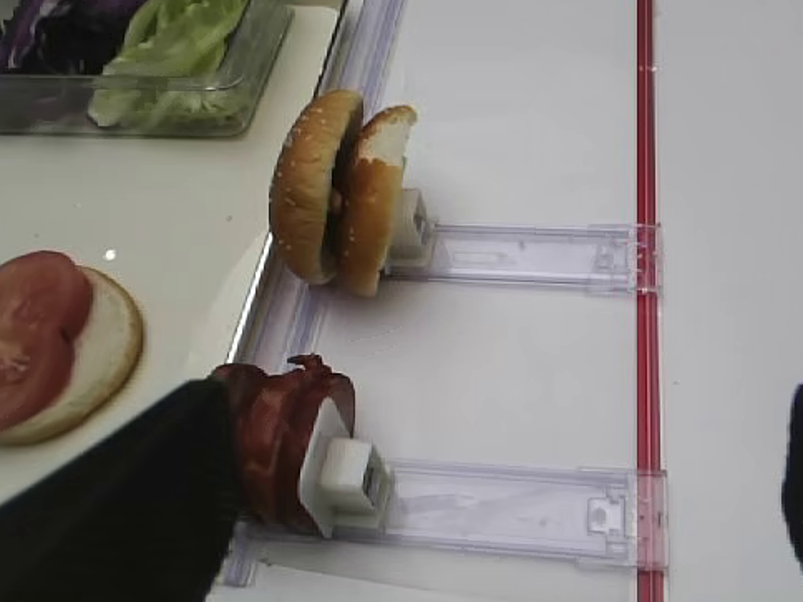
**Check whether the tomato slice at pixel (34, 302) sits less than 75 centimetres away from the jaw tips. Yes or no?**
Yes.

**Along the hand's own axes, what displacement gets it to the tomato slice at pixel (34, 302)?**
22.0 centimetres to the left, then 10.1 centimetres down, then 24.1 centimetres forward.

